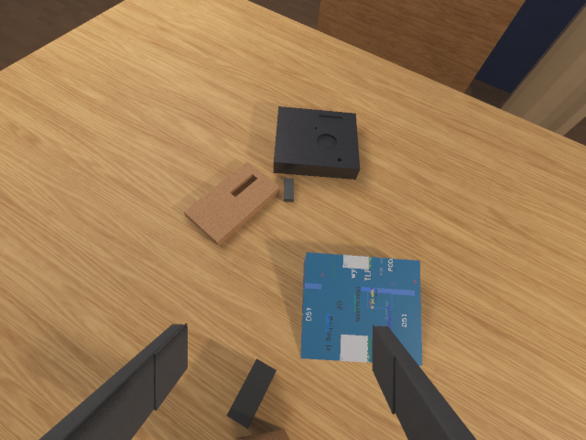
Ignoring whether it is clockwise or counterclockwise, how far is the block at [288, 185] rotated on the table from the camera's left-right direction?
90°
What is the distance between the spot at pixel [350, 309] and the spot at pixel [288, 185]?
21.7 centimetres
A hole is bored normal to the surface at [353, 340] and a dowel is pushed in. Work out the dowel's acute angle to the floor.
74°
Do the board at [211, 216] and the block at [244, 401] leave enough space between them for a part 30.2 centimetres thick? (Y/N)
N
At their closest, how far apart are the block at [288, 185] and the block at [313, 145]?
1.5 centimetres
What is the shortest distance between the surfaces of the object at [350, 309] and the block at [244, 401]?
3.5 centimetres
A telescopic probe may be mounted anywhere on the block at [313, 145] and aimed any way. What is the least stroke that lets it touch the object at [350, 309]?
15.7 centimetres
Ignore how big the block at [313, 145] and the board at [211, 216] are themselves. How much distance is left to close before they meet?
2.0 centimetres
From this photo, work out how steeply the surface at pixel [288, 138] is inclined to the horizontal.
0°
